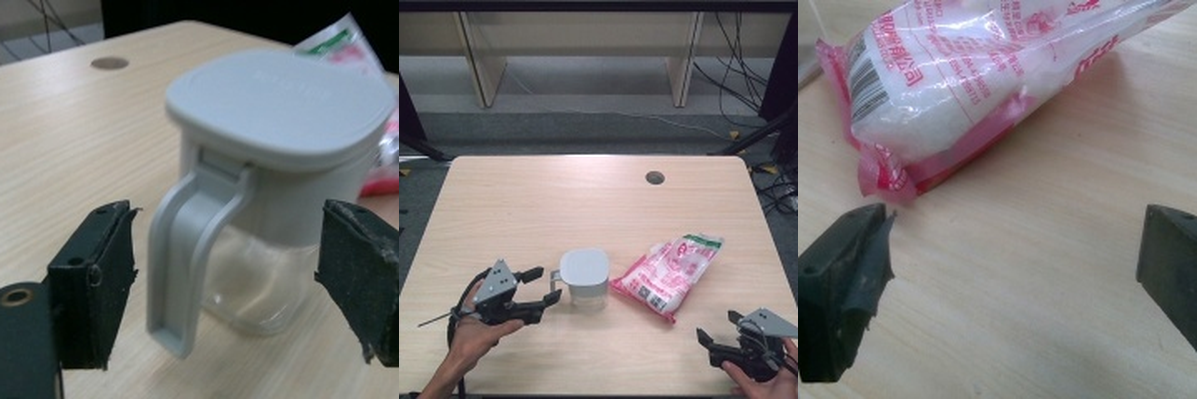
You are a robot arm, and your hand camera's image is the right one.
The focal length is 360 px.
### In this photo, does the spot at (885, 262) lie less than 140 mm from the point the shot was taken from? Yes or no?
yes

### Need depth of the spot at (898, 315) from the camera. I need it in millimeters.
around 146 mm

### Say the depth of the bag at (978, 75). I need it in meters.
around 0.151 m

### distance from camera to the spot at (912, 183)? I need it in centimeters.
around 16.0 cm

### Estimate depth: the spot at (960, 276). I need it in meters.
around 0.155 m

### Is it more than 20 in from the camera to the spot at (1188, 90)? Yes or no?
no

